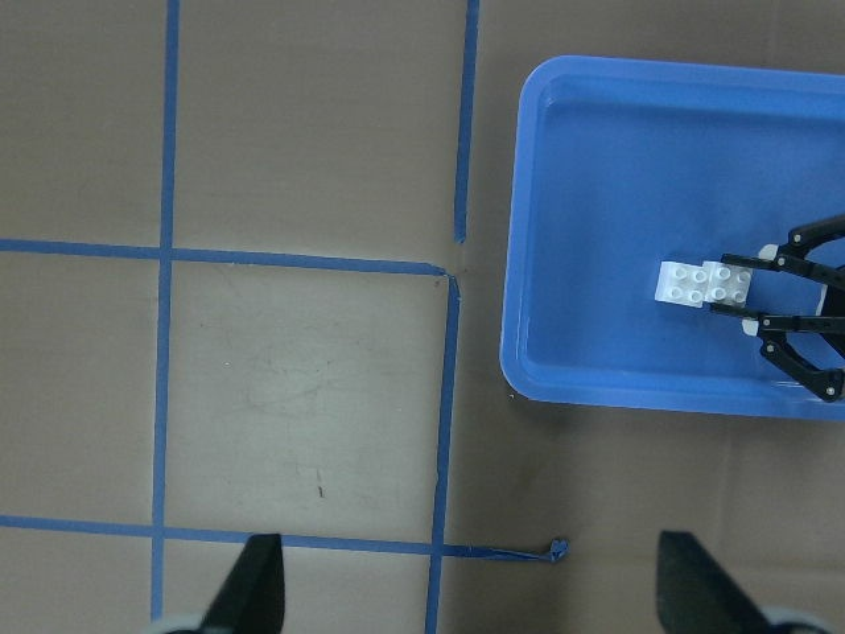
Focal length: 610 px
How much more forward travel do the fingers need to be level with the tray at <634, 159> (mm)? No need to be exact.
358 mm
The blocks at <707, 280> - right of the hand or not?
yes
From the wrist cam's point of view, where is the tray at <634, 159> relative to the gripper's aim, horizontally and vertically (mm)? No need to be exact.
154 mm to the right and 149 mm up
